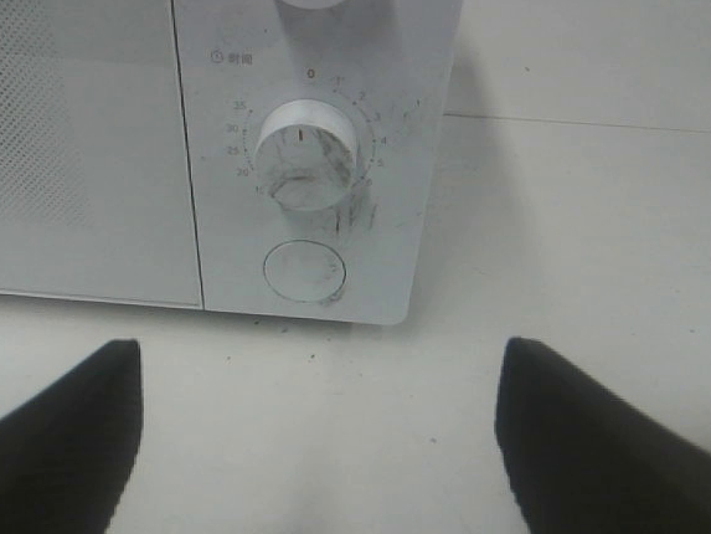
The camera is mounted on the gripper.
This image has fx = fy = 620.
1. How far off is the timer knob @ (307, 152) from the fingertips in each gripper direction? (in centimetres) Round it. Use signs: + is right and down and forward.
[0, -2, 11]
